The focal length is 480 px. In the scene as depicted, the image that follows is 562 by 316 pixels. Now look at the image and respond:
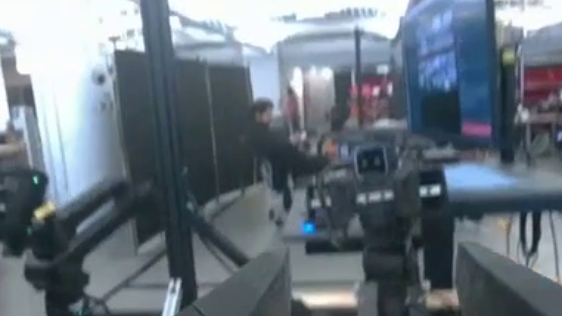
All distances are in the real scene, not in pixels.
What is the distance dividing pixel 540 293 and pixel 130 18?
16.215 feet

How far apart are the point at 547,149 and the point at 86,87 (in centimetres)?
470.4

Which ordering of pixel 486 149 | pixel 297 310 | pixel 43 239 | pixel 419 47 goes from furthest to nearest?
pixel 419 47
pixel 486 149
pixel 43 239
pixel 297 310

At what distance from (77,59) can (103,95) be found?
1.192 ft

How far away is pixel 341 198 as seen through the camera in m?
0.620

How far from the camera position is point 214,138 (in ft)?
15.815

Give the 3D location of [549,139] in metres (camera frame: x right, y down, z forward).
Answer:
(2.965, -0.206, 5.024)

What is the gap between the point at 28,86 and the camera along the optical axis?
4208mm

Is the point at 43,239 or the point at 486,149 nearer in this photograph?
the point at 43,239

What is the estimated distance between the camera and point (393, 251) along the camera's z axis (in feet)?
2.483

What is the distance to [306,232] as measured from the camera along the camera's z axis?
118.6 cm

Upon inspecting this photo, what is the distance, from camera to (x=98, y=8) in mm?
4378

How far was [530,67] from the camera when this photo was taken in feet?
16.214

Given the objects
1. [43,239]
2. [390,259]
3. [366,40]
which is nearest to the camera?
[390,259]

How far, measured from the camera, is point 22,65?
4167 mm

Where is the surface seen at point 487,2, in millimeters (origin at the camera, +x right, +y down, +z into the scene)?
(456, -343, 1029)

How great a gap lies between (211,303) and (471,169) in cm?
155.9

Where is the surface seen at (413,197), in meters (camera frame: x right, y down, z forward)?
(0.171, 0.050, 0.601)

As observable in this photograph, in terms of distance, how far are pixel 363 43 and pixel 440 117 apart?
3.662 meters

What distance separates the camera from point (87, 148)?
170.12 inches

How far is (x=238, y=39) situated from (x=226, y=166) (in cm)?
127.5

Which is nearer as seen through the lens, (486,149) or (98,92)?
(486,149)

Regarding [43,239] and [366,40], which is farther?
[366,40]
